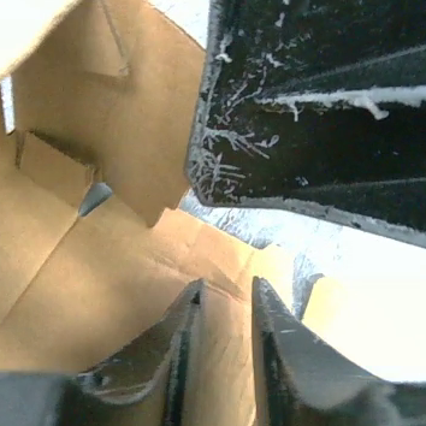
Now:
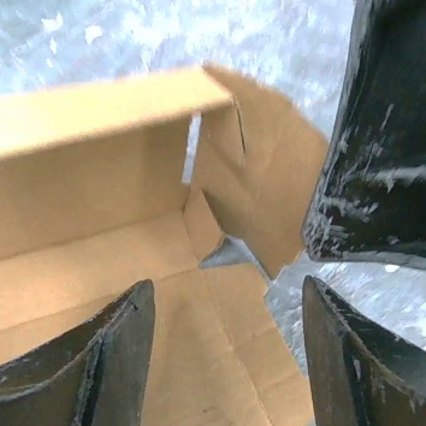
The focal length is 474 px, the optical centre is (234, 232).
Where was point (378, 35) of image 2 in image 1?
moved
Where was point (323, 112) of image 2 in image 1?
[202, 11]
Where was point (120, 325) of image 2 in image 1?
on the gripper
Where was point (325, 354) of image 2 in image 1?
on the gripper
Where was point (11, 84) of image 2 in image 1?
out of view
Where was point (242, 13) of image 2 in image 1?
out of view
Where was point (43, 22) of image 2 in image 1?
out of view
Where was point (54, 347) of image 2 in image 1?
on the gripper
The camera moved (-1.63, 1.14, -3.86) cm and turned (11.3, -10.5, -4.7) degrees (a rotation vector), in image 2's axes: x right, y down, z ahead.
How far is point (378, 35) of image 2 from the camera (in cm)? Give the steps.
In image 1: it moved, so can't triangulate
Depth by eye ≈ 9.7 cm
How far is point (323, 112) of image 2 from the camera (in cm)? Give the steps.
In image 1: (202, 11)
Lens distortion: small
With the camera's turn undone = (202, 11) rotated by (-11.3, 10.5, 4.7) degrees = (302, 117)
Shift in x = 302 − 323 = -21 px
Pixels from centre = 302 − 234 = 68 px
Depth = (focal length × move right − pixels from centre × move ahead) ÷ shift = (474 × (-1.63) − 68 × (-3.86)) ÷ (-21) = (-772.62 − (-262.48)) ÷ (-21) = -510.14 ÷ (-21) = 24.3 cm
